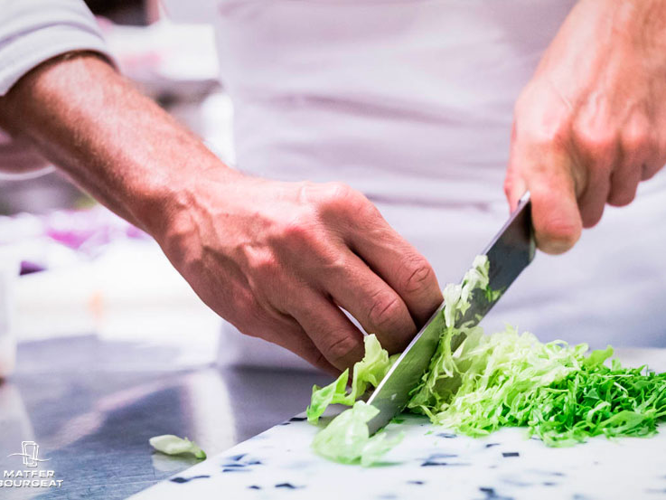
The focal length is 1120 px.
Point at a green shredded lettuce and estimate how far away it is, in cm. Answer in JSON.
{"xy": [506, 386], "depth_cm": 70.0}
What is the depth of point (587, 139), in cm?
82.7
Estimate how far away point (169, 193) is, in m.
0.76
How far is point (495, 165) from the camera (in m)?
0.96
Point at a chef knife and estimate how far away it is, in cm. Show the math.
Location: (428, 337)
Opposite edges: (369, 428), (529, 194)
Apparent span = √((529 - 369)² + (428 - 194)²) = 283 px
Real span ≈ 18.3 cm
Depth = focal length × real span / apparent span = 1120 × 18.3 / 283 = 72.4 cm
